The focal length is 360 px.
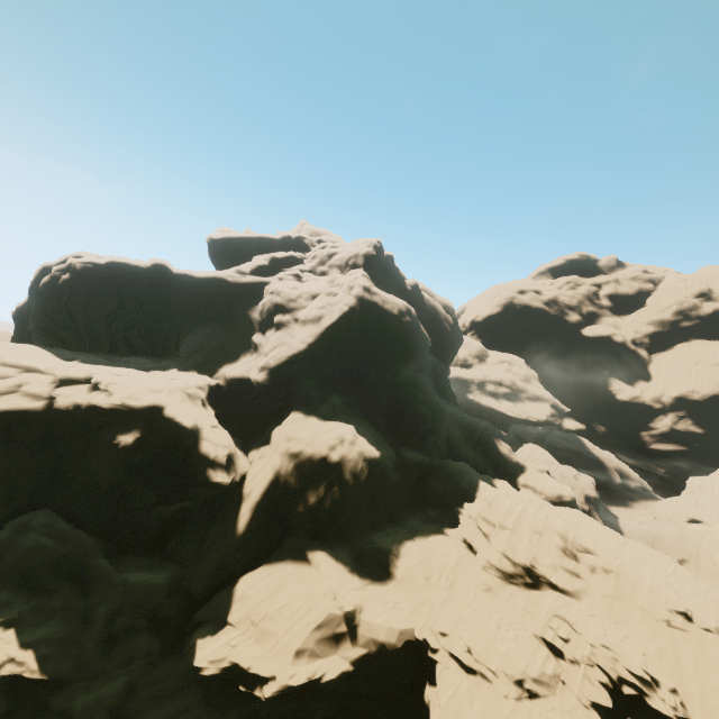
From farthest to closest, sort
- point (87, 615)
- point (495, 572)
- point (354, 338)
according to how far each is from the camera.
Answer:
point (354, 338) > point (495, 572) > point (87, 615)

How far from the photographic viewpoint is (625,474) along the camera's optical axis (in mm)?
79688

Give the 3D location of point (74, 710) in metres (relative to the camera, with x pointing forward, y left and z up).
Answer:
(16.34, 12.95, -15.96)

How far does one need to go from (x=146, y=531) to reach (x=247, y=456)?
9030mm

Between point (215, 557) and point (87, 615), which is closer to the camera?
point (87, 615)

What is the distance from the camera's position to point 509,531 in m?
26.2

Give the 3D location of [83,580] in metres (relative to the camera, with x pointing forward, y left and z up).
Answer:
(21.34, 16.37, -13.11)

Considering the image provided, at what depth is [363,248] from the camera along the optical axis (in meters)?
53.6

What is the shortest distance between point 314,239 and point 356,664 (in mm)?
58566

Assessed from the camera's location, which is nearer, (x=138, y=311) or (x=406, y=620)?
(x=406, y=620)

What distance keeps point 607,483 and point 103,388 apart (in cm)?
9121

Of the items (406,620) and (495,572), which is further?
(495,572)

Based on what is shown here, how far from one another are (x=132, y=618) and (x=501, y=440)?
1812 inches

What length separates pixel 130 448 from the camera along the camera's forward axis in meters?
23.8

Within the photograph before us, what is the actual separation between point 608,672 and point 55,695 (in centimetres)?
2616

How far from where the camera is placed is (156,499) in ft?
79.5

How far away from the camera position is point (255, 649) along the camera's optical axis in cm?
1881

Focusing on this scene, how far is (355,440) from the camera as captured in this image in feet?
100

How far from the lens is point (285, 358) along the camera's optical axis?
36375mm

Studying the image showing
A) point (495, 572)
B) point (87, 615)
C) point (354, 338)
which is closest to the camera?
point (87, 615)

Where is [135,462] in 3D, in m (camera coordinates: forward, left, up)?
(23.59, 14.71, -6.75)

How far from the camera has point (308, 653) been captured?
61.2 feet

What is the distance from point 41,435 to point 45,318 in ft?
76.0
